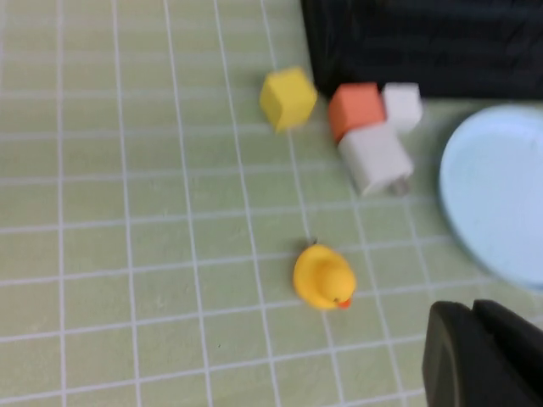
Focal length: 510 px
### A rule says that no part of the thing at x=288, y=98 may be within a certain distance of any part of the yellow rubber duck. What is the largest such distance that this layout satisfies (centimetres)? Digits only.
11

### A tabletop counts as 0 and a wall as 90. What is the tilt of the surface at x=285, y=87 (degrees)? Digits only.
2

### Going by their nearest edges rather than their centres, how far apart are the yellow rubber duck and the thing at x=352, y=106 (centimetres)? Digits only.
11

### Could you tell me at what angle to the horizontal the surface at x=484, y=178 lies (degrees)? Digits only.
0

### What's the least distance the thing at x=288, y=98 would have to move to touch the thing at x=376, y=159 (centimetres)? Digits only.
4

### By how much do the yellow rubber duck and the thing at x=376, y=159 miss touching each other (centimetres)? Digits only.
7

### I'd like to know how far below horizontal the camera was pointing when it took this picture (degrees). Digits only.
63

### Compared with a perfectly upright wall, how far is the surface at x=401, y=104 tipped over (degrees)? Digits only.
88

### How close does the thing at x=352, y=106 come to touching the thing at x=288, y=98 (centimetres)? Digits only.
2

